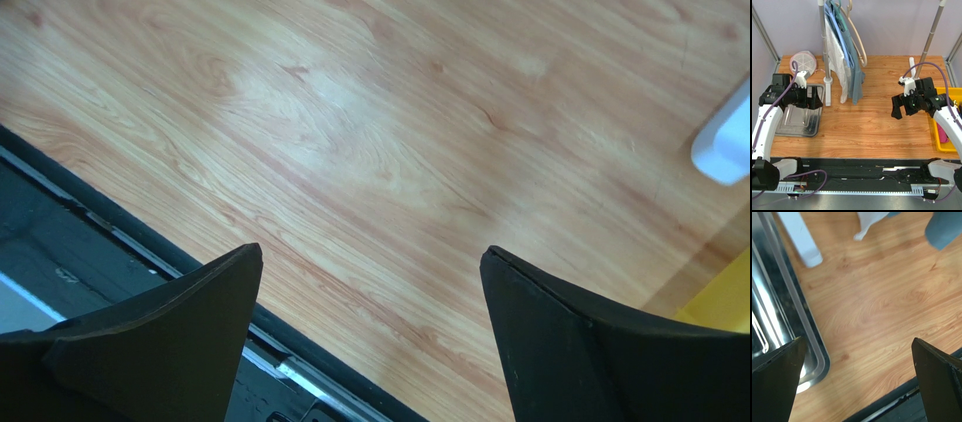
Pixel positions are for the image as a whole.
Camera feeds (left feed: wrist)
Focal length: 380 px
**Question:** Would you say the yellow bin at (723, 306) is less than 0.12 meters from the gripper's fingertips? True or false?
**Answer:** False.

